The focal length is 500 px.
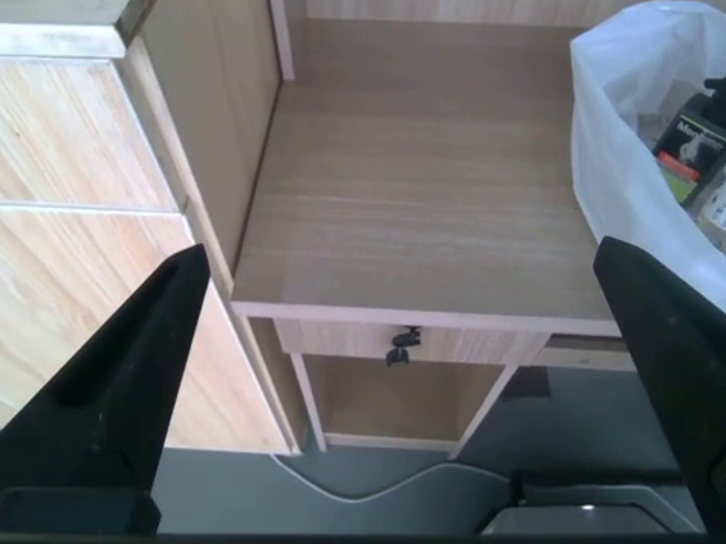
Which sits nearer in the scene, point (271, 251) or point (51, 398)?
point (51, 398)

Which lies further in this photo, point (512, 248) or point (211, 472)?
point (211, 472)

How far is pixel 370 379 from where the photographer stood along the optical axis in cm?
103.3

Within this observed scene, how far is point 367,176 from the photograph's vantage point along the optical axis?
540mm

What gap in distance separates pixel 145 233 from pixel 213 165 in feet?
0.246

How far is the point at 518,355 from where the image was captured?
0.555 m

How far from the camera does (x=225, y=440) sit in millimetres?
928

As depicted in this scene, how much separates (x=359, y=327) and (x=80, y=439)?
42.7cm

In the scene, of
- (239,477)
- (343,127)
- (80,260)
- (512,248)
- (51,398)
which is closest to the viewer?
(51,398)

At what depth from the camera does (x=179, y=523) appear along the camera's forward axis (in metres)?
0.978

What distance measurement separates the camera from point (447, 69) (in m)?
0.648

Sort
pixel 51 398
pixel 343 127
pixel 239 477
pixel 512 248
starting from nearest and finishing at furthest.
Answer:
pixel 51 398, pixel 512 248, pixel 343 127, pixel 239 477

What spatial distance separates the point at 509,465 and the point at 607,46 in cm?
83.0

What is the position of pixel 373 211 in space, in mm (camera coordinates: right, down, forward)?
(10, -61, 513)

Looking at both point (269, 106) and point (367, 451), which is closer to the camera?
point (269, 106)

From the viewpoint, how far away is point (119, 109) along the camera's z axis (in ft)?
0.956

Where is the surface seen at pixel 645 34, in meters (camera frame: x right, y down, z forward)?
(0.289, -0.243, 0.523)

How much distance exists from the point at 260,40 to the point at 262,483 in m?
0.841

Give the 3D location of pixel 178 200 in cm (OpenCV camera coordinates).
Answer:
(-13.5, -5.1, 36.3)

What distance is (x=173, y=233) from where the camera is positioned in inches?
15.32

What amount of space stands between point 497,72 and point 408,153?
7.59 inches

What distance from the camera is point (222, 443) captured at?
3.124 ft

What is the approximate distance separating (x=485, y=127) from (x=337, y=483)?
766mm
